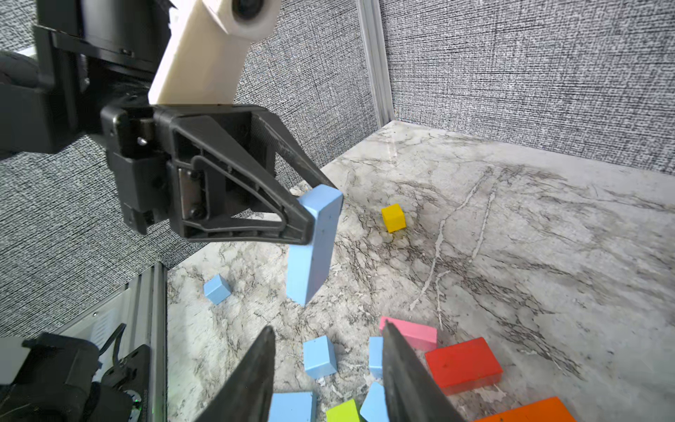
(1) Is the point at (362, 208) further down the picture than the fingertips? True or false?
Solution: False.
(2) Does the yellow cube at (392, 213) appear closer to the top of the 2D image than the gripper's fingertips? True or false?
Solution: True.
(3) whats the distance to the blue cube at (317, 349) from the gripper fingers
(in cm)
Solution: Distance is 21.8 centimeters.
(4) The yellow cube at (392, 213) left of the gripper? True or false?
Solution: False
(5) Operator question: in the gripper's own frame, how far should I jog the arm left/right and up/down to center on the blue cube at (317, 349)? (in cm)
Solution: The sideways and vertical offset from the gripper's axis to the blue cube at (317, 349) is 1.5 centimeters left and 18.2 centimeters down.
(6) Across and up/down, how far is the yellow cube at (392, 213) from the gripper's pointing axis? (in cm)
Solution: The gripper should go 10.7 centimeters right and 10.6 centimeters down.
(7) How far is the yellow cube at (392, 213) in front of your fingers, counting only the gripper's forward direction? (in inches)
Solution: 11.7 inches from the fingertips.
